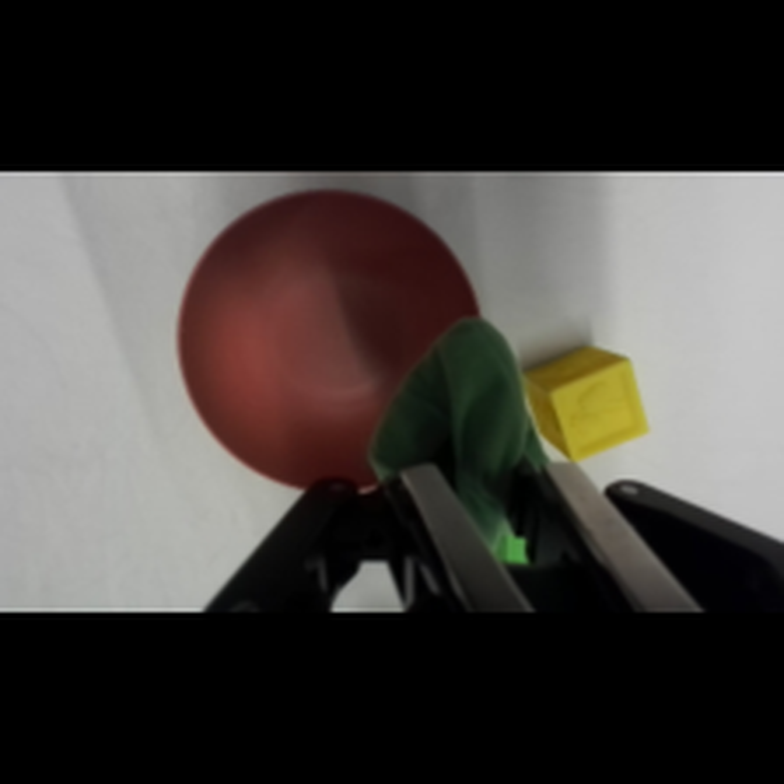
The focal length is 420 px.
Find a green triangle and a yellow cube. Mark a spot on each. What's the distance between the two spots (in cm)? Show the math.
Green triangle: at (460, 411), depth ~ 13.0 cm
Yellow cube: at (589, 400), depth ~ 27.7 cm
Gap in the image plane ~ 10.8 cm
Depth gap = 27.7 - 13.0 = 14.7 cm
Total distance = sqrt(gap in the image plane**2 + depth gap**2) = sqrt(10.8**2 + 14.7**2) = 18.2 cm
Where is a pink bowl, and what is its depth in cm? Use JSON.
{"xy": [316, 341], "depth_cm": 29.6}
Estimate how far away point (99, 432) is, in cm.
30.6
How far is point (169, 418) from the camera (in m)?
0.307
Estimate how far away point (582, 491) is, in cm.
10.0
